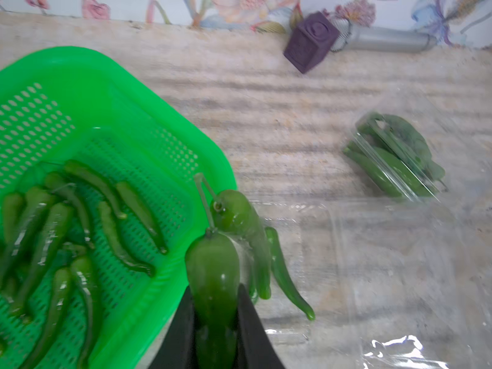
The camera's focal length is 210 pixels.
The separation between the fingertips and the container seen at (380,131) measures 35 cm.
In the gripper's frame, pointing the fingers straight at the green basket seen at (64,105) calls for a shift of 18 cm left and 5 cm up.
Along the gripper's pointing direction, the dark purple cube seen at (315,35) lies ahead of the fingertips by 33 cm.
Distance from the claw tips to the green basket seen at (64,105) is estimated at 27 cm.
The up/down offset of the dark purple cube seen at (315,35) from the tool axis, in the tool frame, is 13 cm up.
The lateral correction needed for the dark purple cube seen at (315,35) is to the right.
